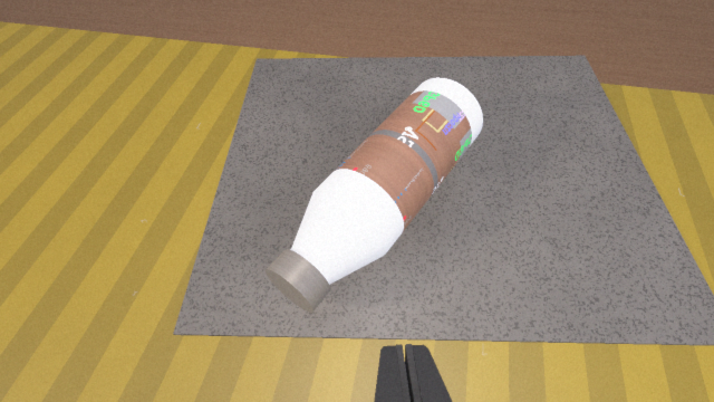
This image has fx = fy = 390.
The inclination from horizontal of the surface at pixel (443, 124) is 30 degrees.
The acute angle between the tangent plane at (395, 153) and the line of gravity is 81 degrees.
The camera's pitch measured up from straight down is 36 degrees.
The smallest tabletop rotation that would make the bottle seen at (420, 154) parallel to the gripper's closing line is 52 degrees.
